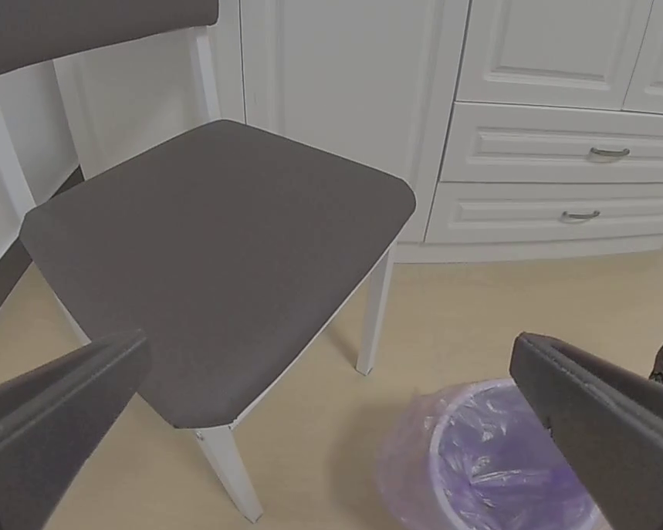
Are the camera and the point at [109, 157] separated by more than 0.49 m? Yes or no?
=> yes
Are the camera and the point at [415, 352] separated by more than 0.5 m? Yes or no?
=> yes
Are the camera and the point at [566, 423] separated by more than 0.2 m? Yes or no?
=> no
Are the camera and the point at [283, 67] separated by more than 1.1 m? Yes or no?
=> no
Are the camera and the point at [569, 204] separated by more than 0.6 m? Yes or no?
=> yes
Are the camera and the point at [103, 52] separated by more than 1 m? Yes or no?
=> no
